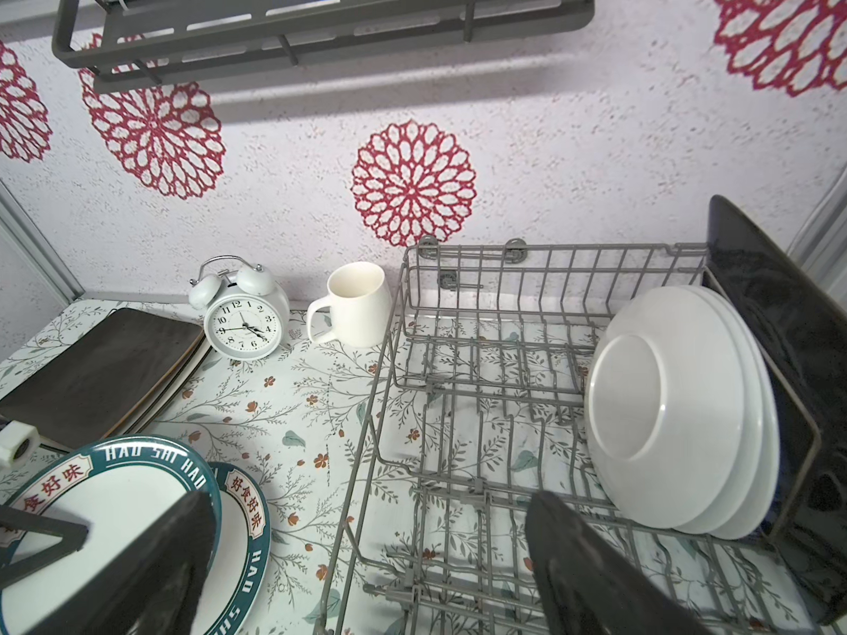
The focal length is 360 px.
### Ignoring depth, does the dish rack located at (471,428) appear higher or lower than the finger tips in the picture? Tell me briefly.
In the picture, the dish rack located at (471,428) appears higher than the finger tips.

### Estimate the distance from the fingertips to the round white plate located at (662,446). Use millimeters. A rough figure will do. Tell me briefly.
The round white plate located at (662,446) is 263 mm away.

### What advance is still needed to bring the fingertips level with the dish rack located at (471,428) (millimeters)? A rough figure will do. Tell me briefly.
Looks like 244 mm.

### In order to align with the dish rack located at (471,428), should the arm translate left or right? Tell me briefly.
Right, as far as I can tell.

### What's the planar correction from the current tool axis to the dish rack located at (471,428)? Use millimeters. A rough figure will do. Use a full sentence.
It's 112 mm right and 204 mm down in the gripper's frame.

